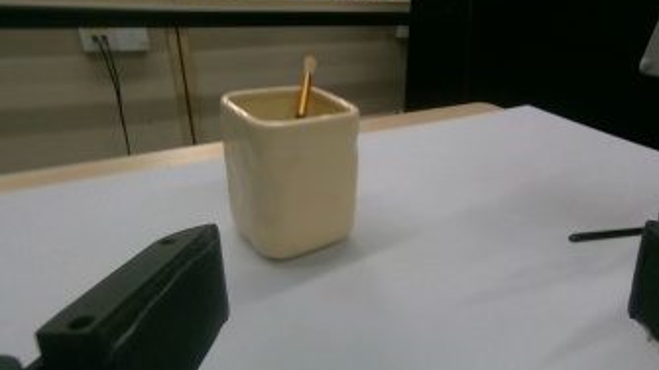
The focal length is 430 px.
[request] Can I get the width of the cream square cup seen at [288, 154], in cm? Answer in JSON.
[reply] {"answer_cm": 9.7}
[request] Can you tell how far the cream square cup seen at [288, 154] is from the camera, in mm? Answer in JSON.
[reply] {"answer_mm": 278}
